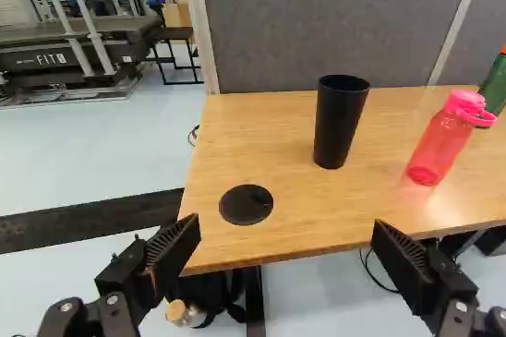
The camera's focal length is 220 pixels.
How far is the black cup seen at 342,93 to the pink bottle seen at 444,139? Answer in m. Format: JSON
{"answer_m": 0.192}
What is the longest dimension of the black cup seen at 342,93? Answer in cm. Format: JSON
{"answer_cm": 17.8}
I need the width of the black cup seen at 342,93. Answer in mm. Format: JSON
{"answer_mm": 72}
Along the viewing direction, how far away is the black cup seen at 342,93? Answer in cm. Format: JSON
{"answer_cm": 34.5}
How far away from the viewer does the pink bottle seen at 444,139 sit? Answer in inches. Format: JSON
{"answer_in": 14.5}
